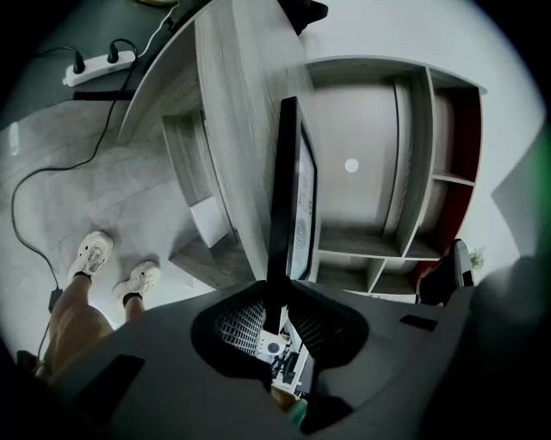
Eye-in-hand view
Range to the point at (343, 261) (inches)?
25.3 in
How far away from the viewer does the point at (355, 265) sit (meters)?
0.621 m
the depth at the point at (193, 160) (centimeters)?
40.9 cm
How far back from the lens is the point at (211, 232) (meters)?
0.492 m
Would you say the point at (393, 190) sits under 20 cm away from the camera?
No
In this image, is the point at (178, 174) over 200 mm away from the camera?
Yes
